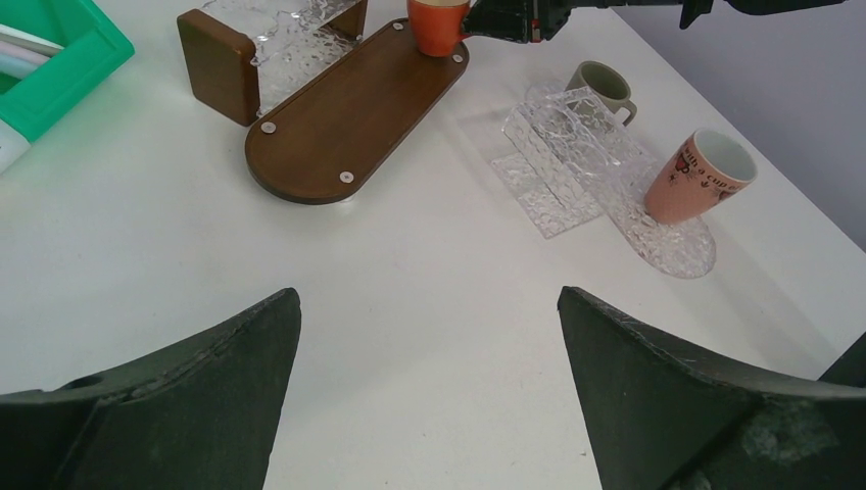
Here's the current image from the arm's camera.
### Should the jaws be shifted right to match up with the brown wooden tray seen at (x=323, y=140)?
No

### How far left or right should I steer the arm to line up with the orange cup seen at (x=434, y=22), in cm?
Around 0.2 cm right.

